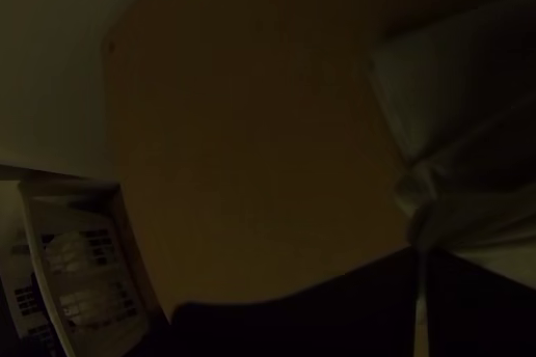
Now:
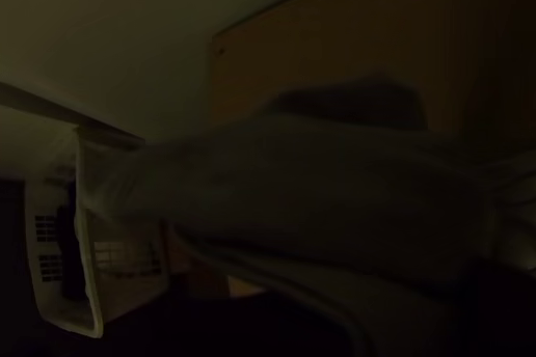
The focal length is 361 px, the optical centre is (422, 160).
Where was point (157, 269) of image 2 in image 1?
[132, 310]
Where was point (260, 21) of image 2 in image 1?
[142, 1]
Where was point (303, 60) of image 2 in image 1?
[183, 21]
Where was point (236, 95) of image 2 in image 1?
[127, 86]
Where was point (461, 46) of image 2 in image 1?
out of view
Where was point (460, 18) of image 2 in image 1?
out of view
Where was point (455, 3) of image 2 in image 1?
out of view
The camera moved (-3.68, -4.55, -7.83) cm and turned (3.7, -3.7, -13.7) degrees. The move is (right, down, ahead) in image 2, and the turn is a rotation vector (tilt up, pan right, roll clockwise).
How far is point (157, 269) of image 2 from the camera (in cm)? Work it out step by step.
In image 1: (132, 310)
Lens distortion: too large to triangulate
Depth by eye ≈ 62.0 cm
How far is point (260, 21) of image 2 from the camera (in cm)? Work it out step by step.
In image 1: (142, 1)
Lens distortion: too large to triangulate
Depth by eye ≈ 36.2 cm
